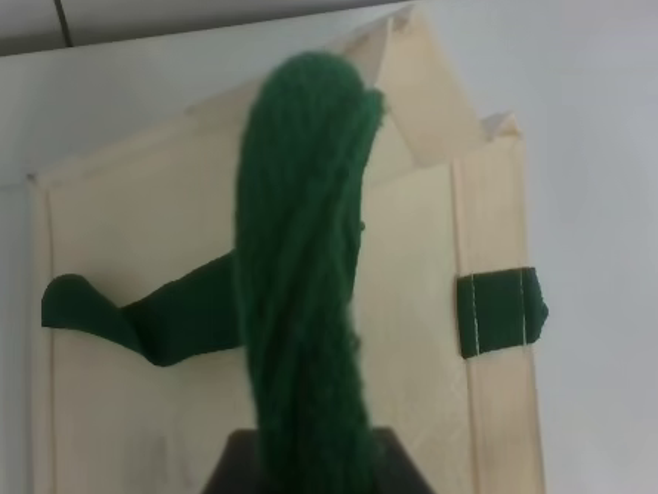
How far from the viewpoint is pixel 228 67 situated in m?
0.511

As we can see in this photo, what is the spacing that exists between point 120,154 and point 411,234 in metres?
0.159

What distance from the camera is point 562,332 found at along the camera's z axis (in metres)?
0.491

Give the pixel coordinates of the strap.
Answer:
[306, 286]

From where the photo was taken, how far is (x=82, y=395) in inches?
17.33

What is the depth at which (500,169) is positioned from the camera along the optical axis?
0.499 metres

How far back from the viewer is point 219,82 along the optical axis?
0.508 meters

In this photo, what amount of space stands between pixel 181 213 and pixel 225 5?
5.55 inches

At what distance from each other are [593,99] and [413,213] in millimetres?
145

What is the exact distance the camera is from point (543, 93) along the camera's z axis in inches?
20.88

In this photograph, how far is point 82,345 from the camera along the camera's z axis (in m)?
0.446

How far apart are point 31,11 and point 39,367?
0.198 meters

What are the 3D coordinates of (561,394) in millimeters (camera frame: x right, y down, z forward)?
(123, 78, 482)

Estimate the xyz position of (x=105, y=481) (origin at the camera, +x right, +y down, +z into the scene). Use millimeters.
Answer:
(-108, 113, 428)

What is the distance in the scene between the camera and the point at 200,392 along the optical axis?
16.75 inches

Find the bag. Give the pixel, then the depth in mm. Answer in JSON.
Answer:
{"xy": [145, 435], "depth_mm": 428}
